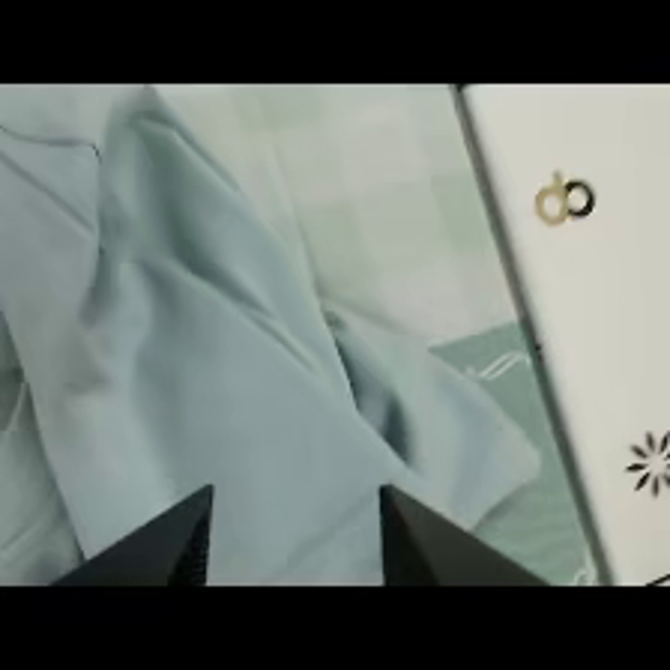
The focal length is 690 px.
Point (435, 471) appears at a camera distance of 349 mm.
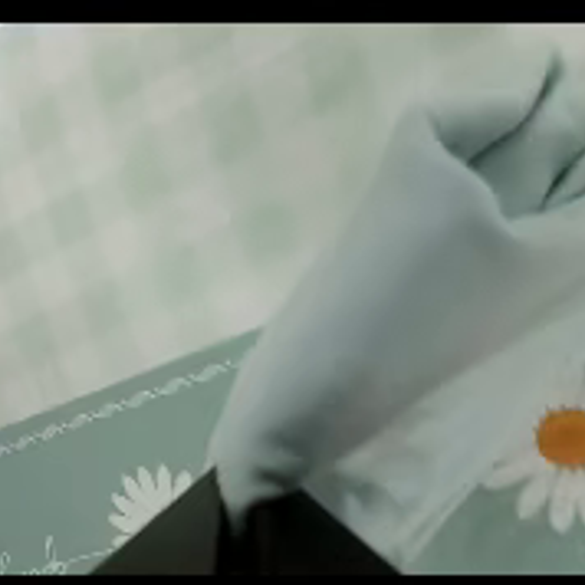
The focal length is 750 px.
Point (34, 300) appears at a camera distance of 627 mm.
